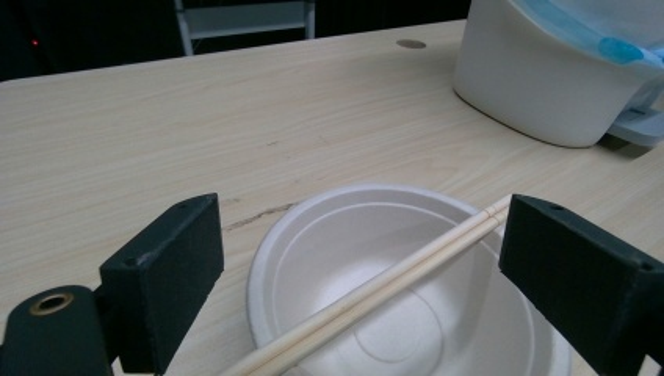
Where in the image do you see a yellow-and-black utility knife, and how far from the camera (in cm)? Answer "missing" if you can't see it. missing
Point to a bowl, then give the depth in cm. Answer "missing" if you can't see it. column 329, row 227, 18.9 centimeters
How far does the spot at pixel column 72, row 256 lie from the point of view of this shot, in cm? 20.4
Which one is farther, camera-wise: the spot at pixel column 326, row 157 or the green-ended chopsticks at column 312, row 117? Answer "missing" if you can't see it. missing
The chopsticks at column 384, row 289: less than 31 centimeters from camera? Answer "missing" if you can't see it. yes
